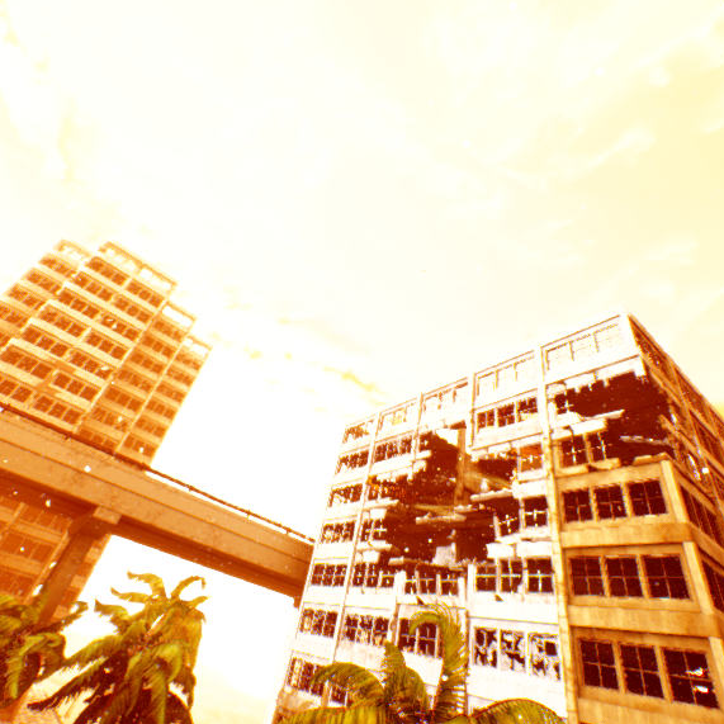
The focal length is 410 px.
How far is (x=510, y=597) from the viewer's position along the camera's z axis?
19.7 m

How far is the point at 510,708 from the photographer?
945cm

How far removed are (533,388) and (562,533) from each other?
847 cm

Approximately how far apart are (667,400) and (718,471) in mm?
4887

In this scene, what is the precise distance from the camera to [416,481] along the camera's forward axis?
3263cm

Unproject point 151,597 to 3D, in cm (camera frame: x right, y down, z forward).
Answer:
(-1779, 1979, 3403)

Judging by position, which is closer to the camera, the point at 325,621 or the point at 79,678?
the point at 79,678

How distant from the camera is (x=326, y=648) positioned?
87.4 feet

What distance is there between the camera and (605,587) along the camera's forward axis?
17140mm

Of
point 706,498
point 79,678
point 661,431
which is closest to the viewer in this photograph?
point 706,498

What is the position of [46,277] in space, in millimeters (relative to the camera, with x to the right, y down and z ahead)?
(-40389, -10952, 49821)

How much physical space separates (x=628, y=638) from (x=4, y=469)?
33.7 m

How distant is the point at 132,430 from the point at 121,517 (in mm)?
29034

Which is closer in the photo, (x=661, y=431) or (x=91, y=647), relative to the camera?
(x=91, y=647)

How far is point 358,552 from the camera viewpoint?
29.3 meters

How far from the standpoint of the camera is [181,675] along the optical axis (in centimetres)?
2278

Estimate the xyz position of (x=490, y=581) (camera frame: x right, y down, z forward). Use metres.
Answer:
(8.48, 14.56, 27.91)

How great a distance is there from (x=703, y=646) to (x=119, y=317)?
184 ft

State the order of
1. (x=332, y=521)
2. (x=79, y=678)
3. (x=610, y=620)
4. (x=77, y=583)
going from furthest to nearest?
(x=77, y=583)
(x=332, y=521)
(x=79, y=678)
(x=610, y=620)

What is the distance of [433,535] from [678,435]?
60.9 ft

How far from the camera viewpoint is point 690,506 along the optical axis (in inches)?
703

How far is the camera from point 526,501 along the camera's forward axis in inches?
919
